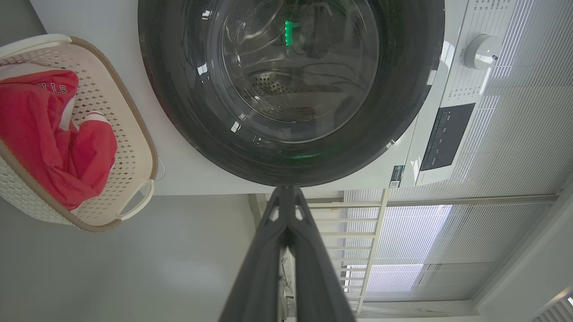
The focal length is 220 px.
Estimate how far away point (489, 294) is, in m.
2.155
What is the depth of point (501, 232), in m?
1.814
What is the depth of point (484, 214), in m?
1.731
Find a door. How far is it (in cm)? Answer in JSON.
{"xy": [179, 111], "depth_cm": 38.9}
